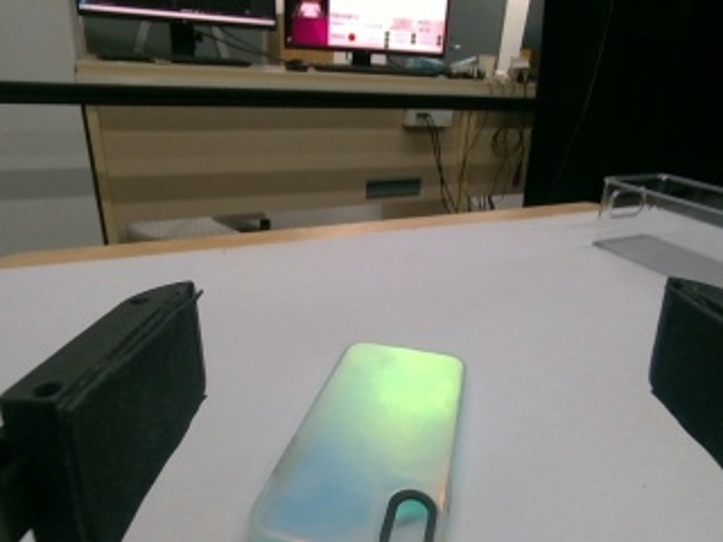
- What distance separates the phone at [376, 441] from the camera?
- 23.8 cm
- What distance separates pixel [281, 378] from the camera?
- 28.4 cm
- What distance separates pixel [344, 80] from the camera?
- 147.1 cm
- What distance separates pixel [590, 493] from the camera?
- 21.5 cm
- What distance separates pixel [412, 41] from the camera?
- 180.7 cm
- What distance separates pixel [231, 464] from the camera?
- 22.2 cm
